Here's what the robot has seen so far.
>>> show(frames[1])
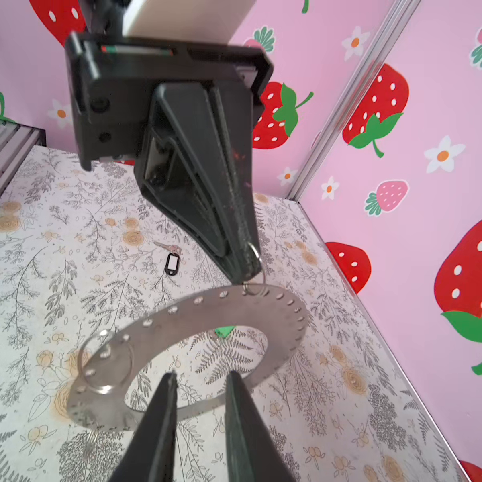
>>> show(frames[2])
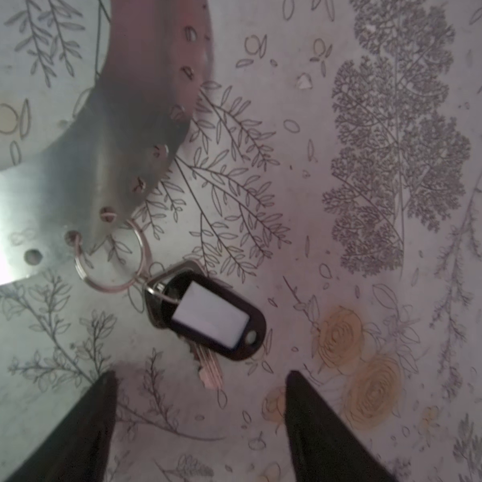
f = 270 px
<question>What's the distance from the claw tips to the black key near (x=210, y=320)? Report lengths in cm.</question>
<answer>2 centimeters</answer>
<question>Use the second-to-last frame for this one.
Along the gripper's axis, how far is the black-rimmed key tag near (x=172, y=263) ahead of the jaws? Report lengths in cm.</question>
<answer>35 centimeters</answer>
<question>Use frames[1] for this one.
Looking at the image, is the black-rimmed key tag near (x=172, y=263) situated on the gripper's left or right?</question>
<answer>left</answer>
